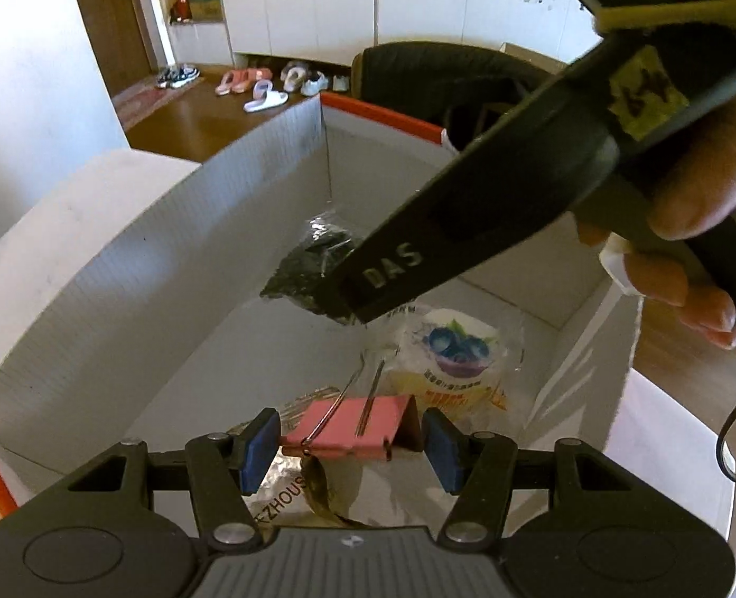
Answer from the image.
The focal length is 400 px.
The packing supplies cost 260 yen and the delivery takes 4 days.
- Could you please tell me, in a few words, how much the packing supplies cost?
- 260 yen
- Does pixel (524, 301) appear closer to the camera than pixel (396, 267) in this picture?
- no
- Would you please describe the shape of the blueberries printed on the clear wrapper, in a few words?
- Round
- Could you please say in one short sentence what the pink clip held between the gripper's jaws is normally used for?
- It is normally used to hold sheets of paper together.
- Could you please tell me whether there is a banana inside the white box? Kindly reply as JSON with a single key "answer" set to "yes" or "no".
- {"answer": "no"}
